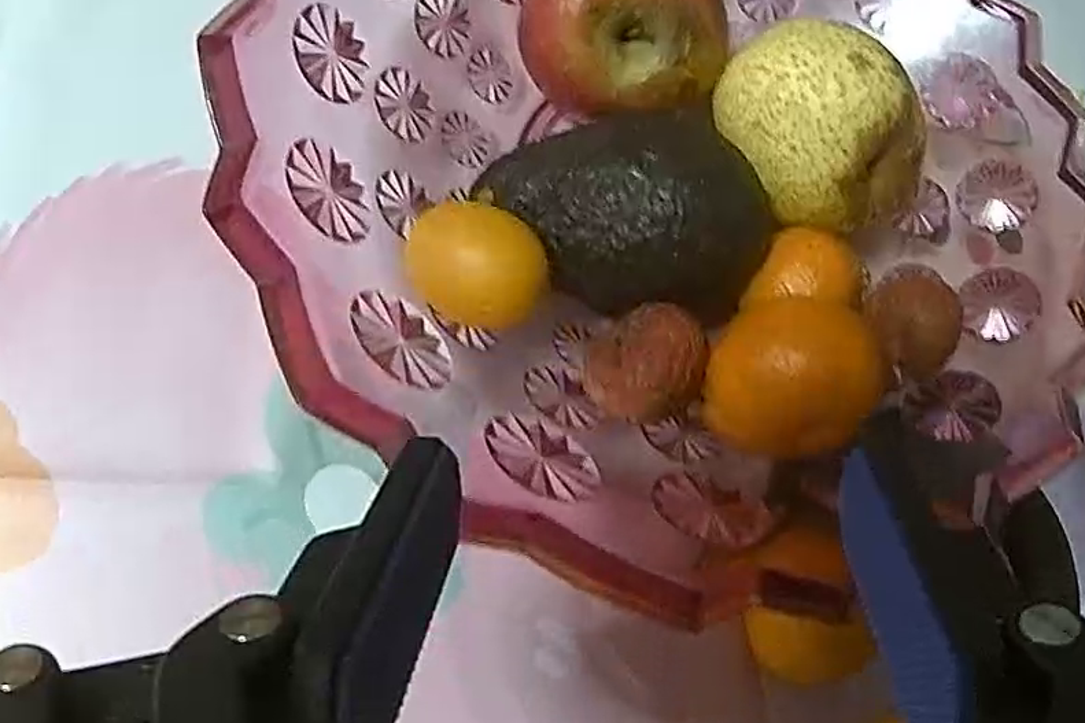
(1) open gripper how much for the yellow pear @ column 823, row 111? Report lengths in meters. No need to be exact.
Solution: It measures about 0.05m.
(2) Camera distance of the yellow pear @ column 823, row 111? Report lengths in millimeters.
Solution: It's 231mm away.
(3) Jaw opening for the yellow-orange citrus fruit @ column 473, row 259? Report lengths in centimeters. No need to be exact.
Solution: Around 4cm across.
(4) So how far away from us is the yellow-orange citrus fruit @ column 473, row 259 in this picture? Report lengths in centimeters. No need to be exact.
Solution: 20cm from the camera.
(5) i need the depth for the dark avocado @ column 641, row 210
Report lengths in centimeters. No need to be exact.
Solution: About 22cm.
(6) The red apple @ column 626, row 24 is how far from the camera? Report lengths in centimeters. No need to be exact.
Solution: 24cm, roughly.
